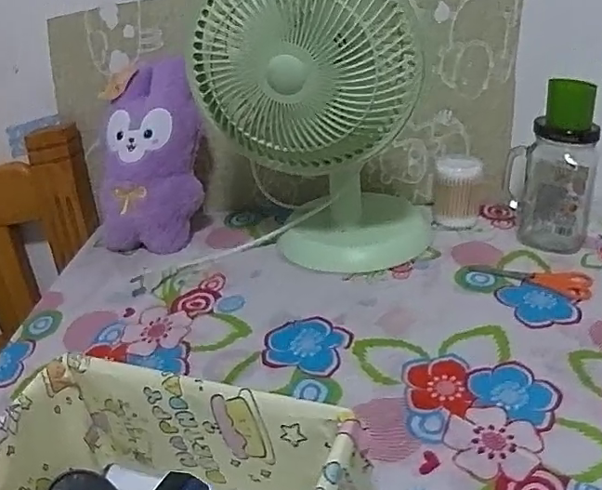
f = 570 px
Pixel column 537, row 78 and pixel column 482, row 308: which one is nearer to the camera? pixel column 482, row 308
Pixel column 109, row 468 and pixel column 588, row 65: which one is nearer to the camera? pixel column 109, row 468
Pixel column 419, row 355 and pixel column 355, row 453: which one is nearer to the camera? pixel column 355, row 453
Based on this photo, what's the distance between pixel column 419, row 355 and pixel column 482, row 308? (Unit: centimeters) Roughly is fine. about 9 cm
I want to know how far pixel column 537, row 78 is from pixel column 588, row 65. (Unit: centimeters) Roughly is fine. about 7 cm
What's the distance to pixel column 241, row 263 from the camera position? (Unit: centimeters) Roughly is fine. about 62 cm
